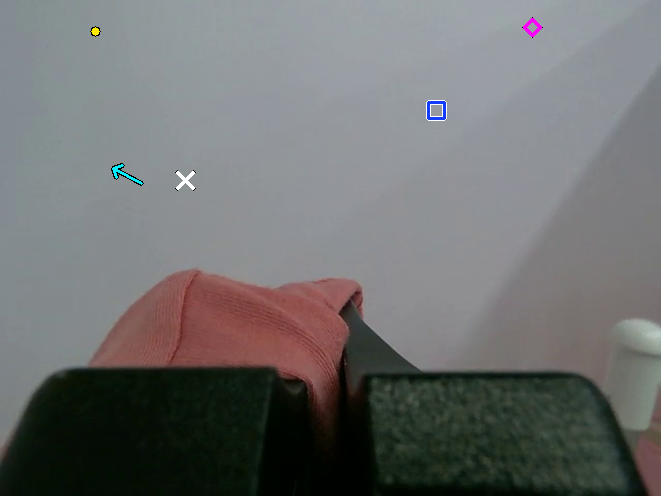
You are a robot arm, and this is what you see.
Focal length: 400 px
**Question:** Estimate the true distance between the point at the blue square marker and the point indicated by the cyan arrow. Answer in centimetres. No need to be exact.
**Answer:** 30

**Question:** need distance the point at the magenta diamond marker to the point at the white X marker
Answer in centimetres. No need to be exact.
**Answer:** 38

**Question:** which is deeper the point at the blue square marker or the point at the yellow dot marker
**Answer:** point at the blue square marker

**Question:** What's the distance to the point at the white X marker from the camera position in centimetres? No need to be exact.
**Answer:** 34

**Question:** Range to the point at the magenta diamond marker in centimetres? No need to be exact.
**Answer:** 41

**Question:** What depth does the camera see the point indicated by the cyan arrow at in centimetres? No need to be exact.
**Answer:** 32

